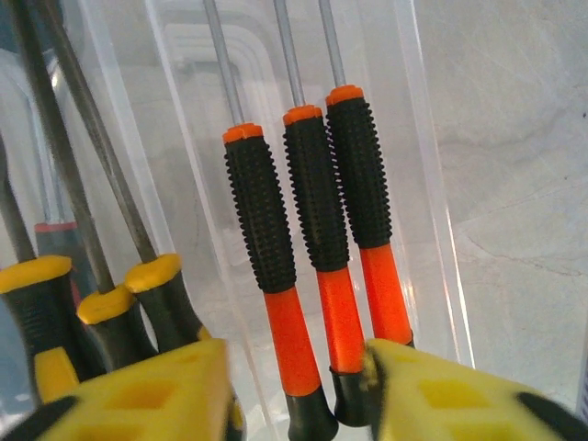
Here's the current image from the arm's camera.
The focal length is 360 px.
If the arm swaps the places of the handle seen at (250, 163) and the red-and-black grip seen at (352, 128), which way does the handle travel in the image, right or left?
right
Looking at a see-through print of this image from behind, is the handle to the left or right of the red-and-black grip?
right
